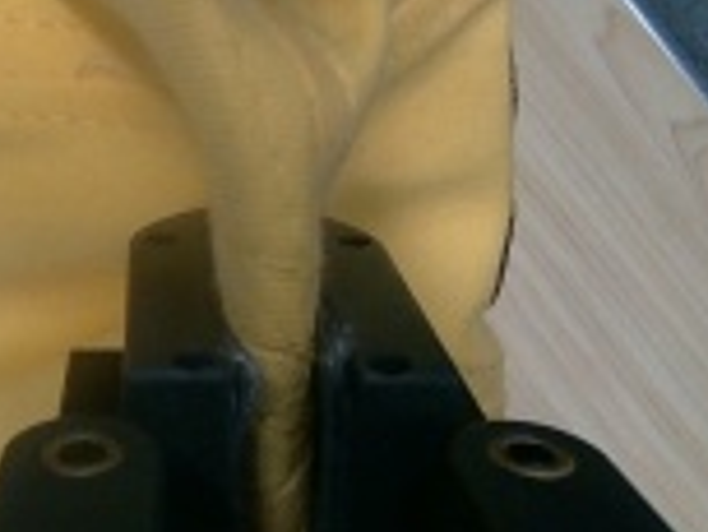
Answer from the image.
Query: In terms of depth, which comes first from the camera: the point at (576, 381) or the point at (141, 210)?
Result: The point at (141, 210).
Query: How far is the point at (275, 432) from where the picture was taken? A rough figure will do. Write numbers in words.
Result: Eighty-nine millimetres.
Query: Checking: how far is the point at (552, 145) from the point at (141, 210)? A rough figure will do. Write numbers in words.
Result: Two hundred ninety-three millimetres.
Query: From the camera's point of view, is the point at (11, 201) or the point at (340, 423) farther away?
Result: The point at (11, 201).
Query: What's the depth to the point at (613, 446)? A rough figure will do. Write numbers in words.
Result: Three hundred eighty-six millimetres.
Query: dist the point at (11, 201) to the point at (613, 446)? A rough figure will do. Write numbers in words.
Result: Two hundred ninety-nine millimetres.
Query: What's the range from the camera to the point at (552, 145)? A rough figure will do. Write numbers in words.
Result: Four hundred two millimetres.
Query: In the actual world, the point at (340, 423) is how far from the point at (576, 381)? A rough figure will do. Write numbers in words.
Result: Three hundred fifteen millimetres.
